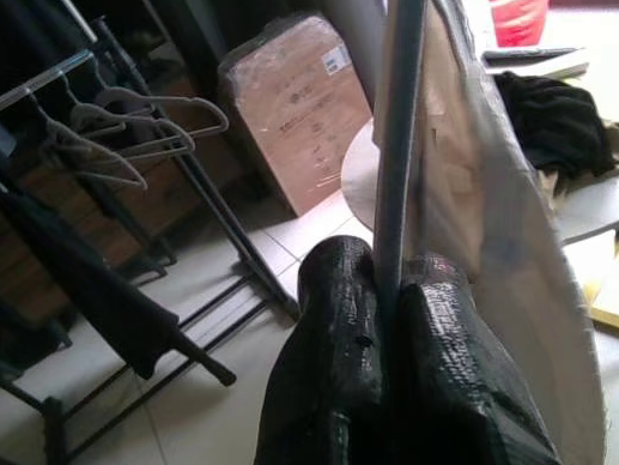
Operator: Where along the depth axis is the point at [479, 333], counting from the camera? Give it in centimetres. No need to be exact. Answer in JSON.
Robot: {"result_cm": 7}
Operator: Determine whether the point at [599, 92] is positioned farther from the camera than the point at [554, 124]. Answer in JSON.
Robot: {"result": true}
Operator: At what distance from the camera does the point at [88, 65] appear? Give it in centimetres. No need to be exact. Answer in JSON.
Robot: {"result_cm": 89}
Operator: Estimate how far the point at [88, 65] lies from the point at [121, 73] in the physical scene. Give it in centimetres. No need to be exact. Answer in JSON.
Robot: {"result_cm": 6}
